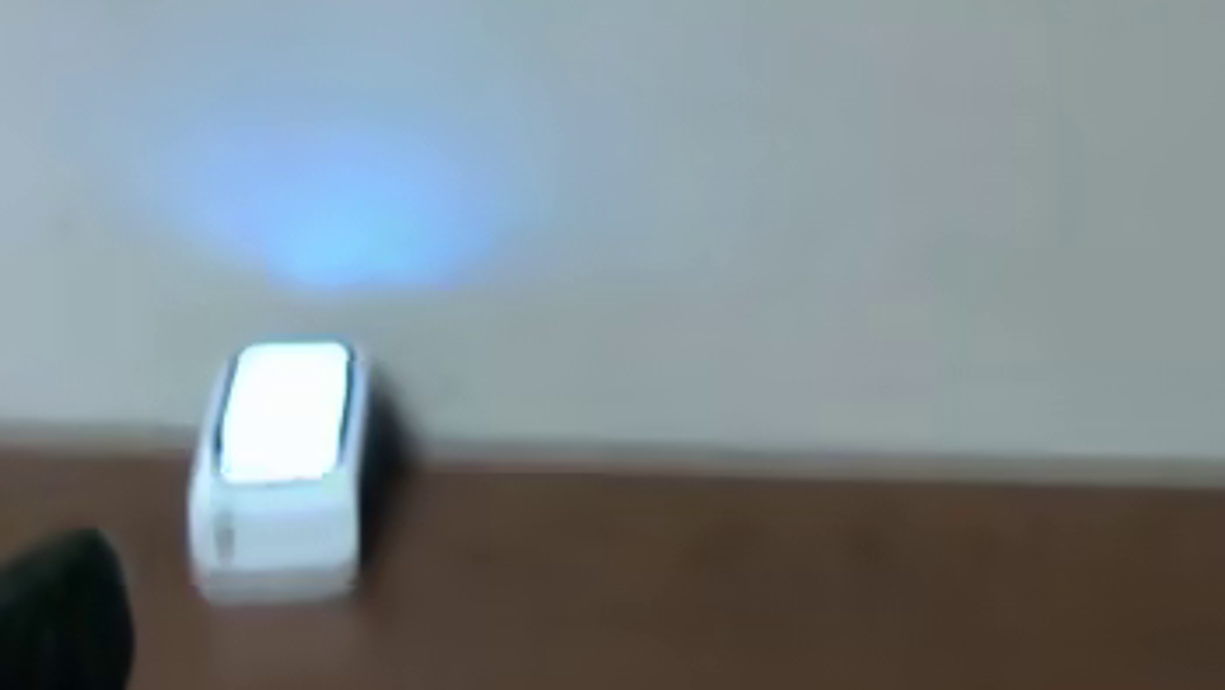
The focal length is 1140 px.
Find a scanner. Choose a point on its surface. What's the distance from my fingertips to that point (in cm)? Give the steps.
Where the fingertips would meet: pixel (701, 619), depth ≈ 9.5 cm
Scanner: pixel (281, 474), depth ≈ 60.0 cm
Ahead = object depth − fingertip depth = 60.0 − 9.5 = 50.5 cm
Right of the fingertips ≈ -22.3 cm
Down from the fingertips ≈ 10.9 cm
Total distance = √(ahead² + right² + down²) = √(50.5² + (-22.3)² + 10.9²) = 56.3 cm
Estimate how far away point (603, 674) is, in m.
0.571
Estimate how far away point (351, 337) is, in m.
0.729
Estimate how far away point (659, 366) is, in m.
0.730
